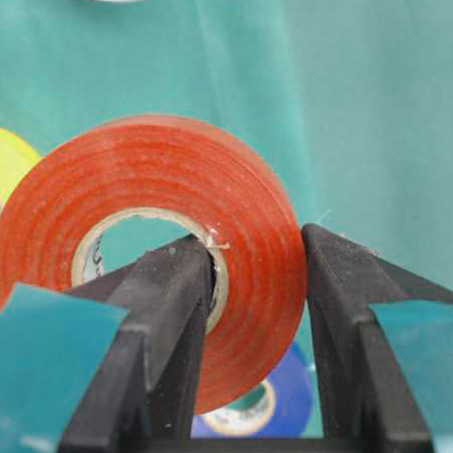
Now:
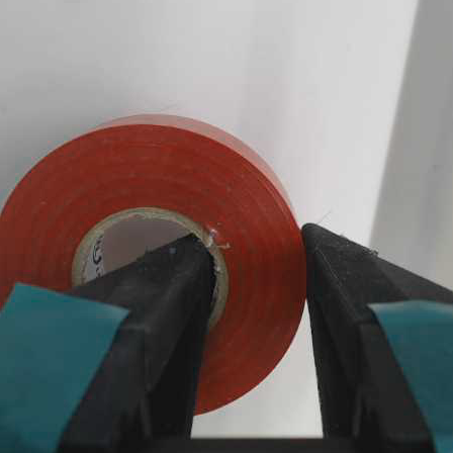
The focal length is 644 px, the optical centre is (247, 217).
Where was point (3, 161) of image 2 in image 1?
out of view
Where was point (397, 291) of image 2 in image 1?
on the gripper
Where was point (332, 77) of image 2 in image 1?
out of view
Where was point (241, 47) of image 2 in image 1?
out of view
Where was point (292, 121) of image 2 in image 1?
out of view
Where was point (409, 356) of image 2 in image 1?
on the gripper
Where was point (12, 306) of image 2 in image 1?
on the gripper
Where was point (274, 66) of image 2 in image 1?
out of view
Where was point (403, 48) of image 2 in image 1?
out of view
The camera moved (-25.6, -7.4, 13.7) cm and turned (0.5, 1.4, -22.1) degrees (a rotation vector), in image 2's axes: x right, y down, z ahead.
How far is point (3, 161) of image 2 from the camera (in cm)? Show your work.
Match in image 1: out of view, so can't triangulate
Depth by eye ≈ 17.9 cm
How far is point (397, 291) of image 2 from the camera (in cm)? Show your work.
Match in image 1: it moves with the camera, so can't triangulate
Depth by eye ≈ 9.9 cm
